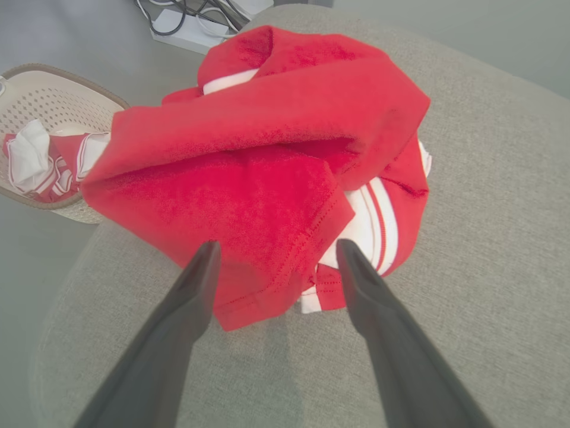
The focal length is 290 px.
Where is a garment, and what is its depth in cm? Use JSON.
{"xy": [230, 165], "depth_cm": 14.5}
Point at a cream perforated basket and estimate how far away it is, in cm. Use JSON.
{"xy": [45, 94], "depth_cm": 57.1}
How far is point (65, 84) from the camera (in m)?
0.54
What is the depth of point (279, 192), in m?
0.15
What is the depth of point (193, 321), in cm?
7.7
